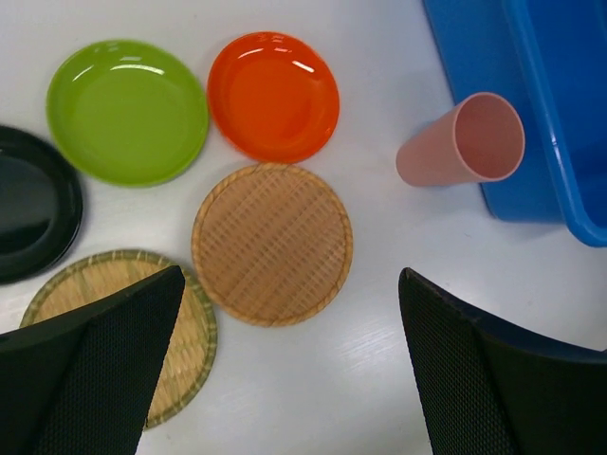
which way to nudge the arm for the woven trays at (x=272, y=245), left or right Left.
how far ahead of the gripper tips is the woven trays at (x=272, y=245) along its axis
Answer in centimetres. Approx. 16.7 centimeters.
